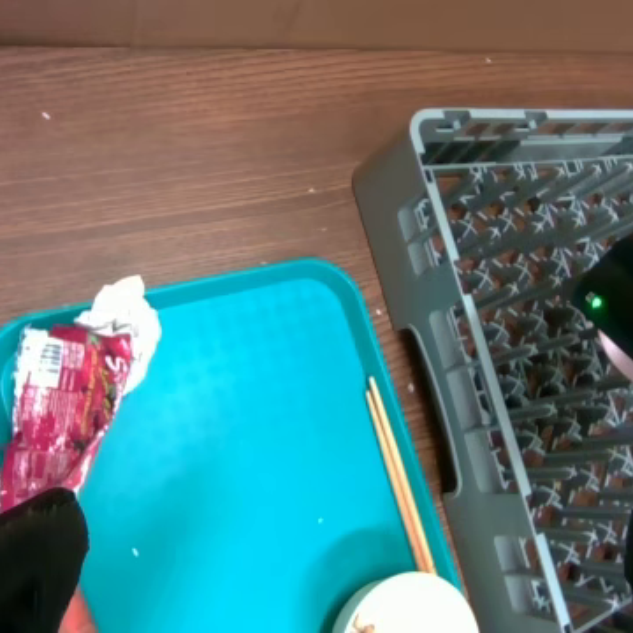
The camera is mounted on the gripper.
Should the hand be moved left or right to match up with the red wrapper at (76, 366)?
left
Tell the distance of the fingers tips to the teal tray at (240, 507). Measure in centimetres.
37.2
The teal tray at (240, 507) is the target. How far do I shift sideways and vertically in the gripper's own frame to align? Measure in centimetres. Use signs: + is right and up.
(-9.0, -25.1)
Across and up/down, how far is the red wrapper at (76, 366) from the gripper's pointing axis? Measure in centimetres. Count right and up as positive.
(-19.1, -12.8)
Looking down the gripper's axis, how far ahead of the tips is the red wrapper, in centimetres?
26.1
